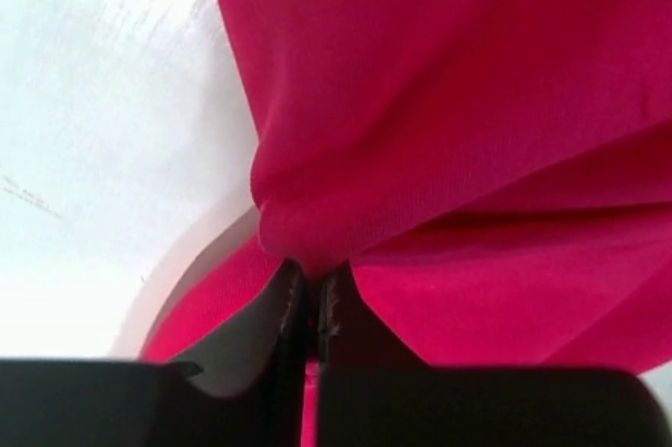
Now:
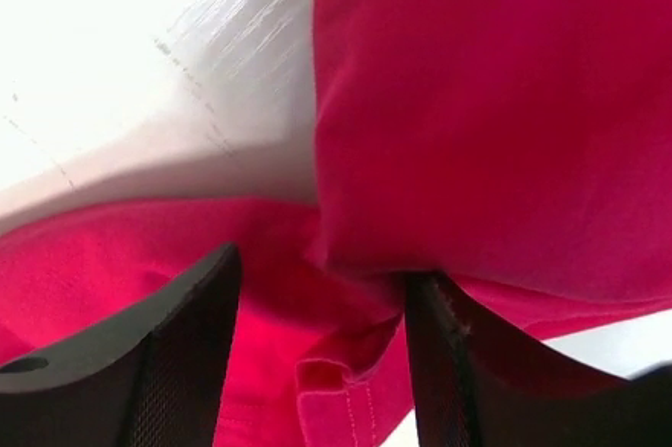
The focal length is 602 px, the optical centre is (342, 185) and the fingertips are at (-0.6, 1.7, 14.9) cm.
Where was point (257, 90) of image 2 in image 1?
[48, 131]
